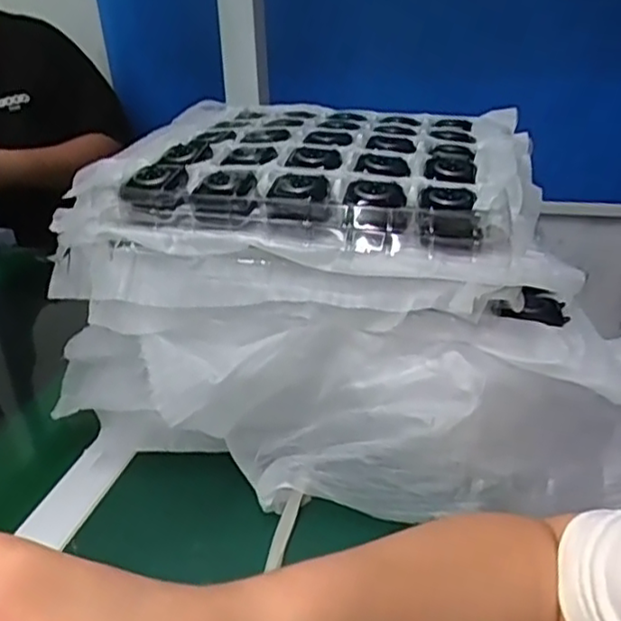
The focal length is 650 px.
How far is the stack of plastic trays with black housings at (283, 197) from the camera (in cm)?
49.4
